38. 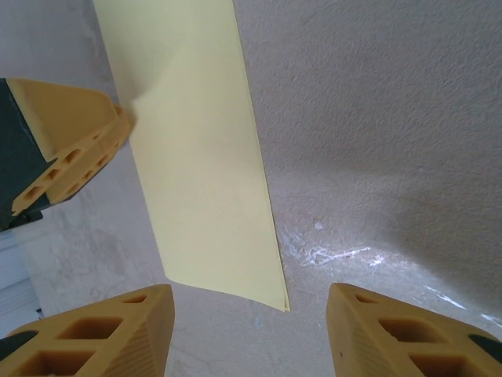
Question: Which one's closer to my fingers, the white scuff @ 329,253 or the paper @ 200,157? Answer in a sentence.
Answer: Pretty sure it's the white scuff.

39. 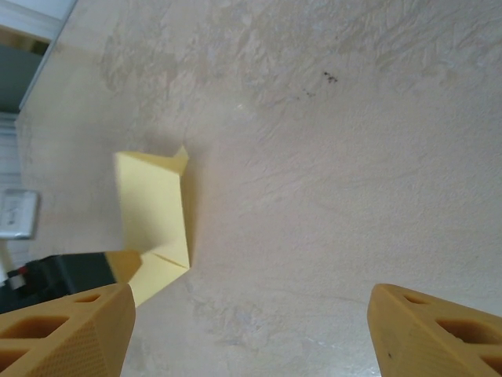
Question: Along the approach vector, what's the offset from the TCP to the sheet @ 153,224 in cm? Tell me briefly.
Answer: About 18.7 cm.

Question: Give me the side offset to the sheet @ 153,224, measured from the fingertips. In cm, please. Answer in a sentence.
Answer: That's 9.8 cm left.

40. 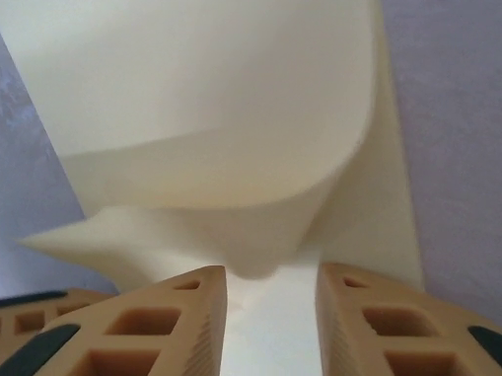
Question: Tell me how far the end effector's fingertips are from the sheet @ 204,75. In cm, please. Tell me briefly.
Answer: Around 5.2 cm, I'd say.

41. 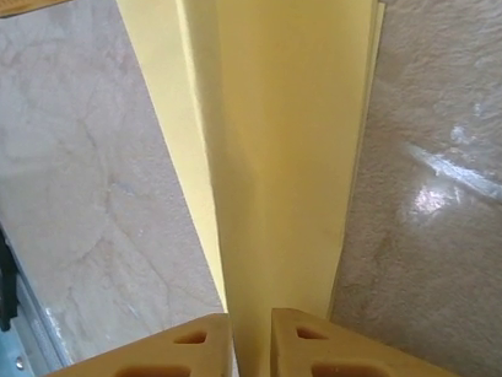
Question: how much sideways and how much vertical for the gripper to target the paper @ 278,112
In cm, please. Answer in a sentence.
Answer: Move 0.4 cm right and 4.0 cm up.

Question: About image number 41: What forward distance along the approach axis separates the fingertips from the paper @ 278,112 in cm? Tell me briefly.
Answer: About 1.5 cm, forward only.

